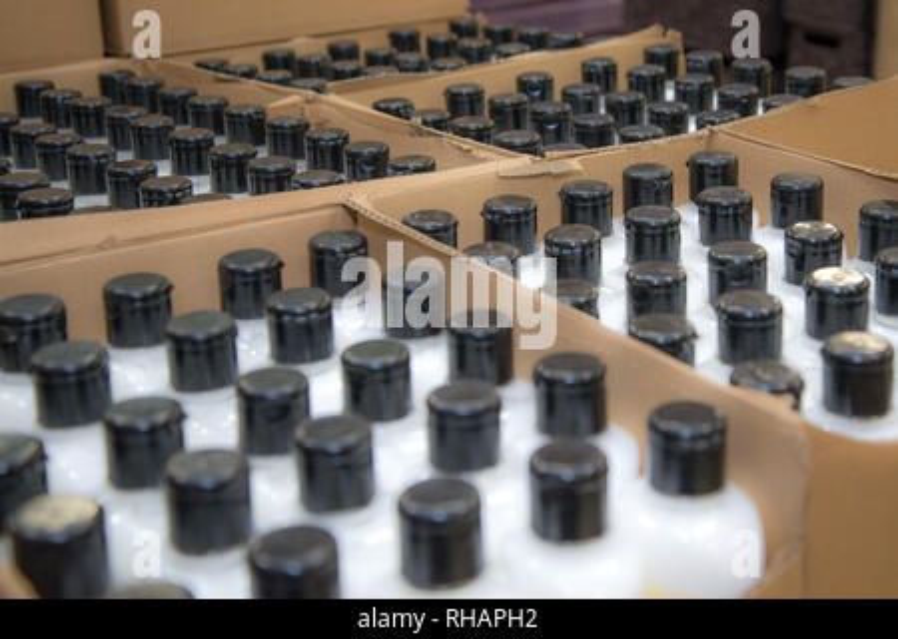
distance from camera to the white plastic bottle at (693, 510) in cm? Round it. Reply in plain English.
From the look of it, the white plastic bottle at (693, 510) is 66 cm from the camera.
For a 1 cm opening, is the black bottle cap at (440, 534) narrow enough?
No.
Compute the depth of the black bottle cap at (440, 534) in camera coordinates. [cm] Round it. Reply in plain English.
The black bottle cap at (440, 534) lies at roughly 63 cm from the camera.
